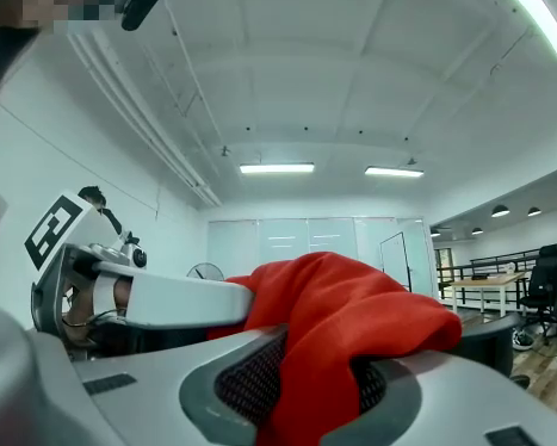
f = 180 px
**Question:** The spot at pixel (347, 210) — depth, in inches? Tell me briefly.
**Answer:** The spot at pixel (347, 210) lies at roughly 156.8 in from the camera.

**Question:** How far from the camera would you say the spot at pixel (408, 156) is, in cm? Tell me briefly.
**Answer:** The z-distance from the camera to the spot at pixel (408, 156) is 339.5 cm.

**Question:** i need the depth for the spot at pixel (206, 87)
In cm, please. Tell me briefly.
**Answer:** In camera coordinates, the spot at pixel (206, 87) has a depth of 232.0 cm.

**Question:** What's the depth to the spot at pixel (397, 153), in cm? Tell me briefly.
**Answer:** Measured from the camera, the spot at pixel (397, 153) is 334.7 cm away.

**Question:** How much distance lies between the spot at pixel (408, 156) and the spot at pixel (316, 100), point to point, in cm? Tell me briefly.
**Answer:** Going straight from the spot at pixel (408, 156) to the spot at pixel (316, 100) covers 253.5 cm.

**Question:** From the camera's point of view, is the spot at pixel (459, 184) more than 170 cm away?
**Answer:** yes

